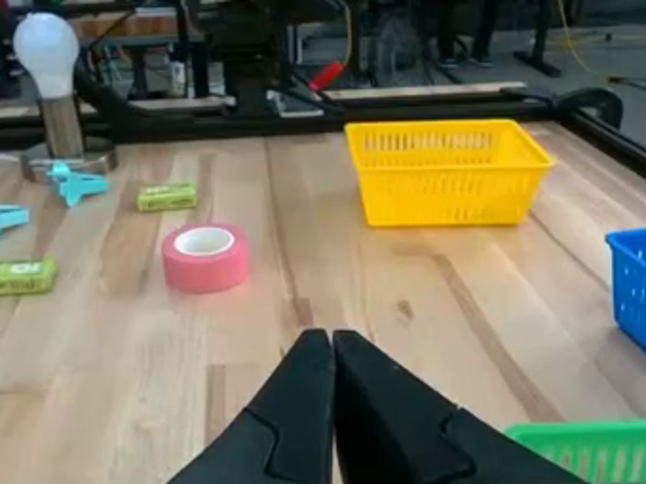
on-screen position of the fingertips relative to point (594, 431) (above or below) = Above.
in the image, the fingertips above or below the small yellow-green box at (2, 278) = Below.
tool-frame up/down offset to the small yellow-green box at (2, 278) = Down: 10.9 centimeters.
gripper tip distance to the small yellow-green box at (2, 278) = 38.1 centimeters.
